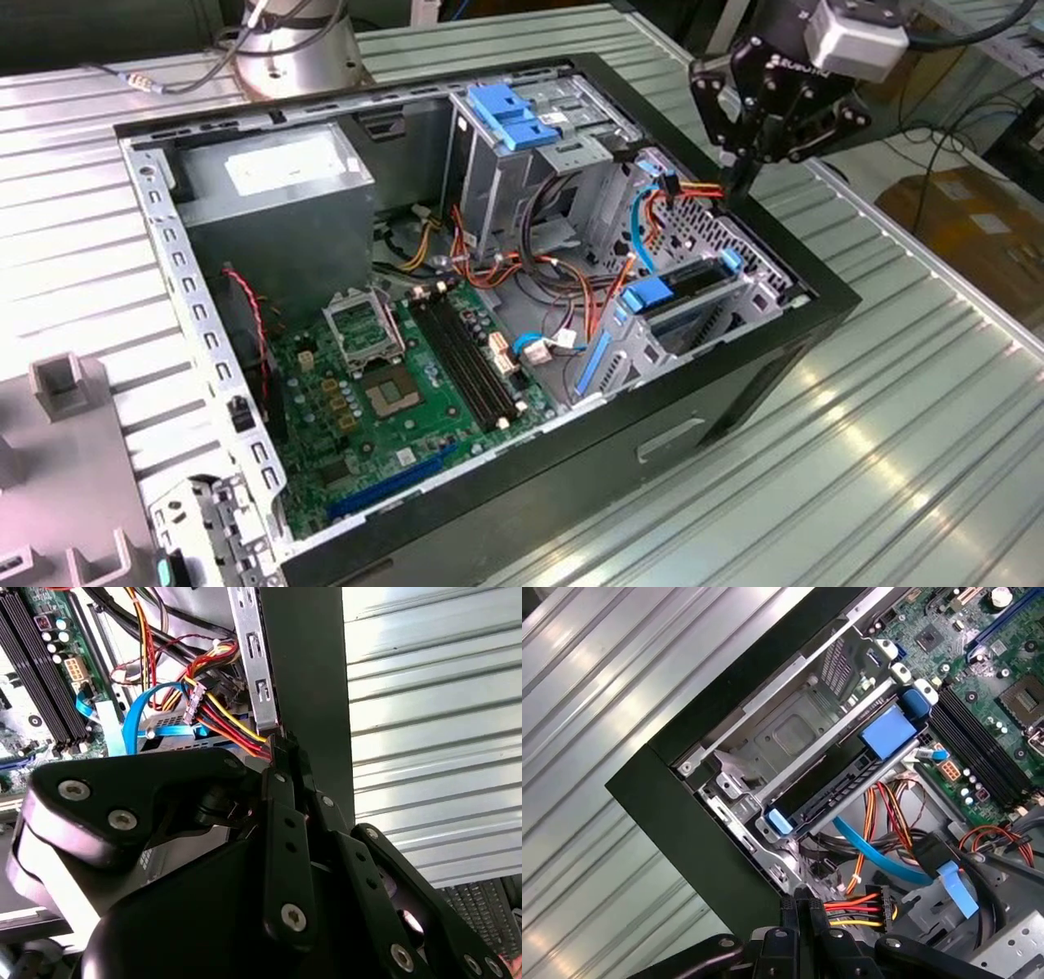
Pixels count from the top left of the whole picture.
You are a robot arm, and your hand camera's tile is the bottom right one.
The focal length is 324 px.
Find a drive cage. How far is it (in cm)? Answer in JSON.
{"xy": [791, 737], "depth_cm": 34.5}
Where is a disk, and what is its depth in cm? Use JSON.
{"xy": [849, 778], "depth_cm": 19.5}
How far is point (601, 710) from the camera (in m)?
0.360
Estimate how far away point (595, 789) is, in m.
0.365
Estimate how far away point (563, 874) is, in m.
0.370
